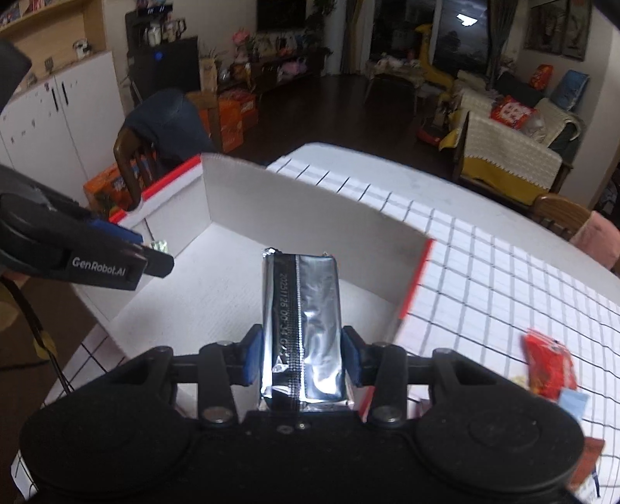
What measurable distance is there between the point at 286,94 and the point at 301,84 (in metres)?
0.510

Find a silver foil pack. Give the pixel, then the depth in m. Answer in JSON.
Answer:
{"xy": [302, 310], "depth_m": 0.132}

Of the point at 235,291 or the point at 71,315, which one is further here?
the point at 71,315

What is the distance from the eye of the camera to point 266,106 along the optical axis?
2.686 metres

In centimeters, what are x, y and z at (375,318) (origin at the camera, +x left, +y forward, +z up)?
(-7.6, 30.0, -5.8)

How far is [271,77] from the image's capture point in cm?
268.3

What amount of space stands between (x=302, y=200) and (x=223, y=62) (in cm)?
295.9

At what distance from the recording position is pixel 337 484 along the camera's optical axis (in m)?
0.038

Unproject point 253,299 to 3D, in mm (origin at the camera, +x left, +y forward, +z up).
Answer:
(56, 313, -37)

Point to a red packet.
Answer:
(550,365)

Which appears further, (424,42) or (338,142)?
(424,42)

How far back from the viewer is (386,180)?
48.4cm

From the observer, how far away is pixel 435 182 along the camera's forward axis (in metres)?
0.493

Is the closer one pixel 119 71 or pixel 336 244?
pixel 336 244

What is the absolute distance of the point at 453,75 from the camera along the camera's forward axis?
131.55 inches

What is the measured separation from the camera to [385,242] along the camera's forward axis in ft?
0.871

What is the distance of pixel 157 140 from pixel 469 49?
4809mm

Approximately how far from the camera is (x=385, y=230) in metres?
0.257

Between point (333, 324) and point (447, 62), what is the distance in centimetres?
507.1
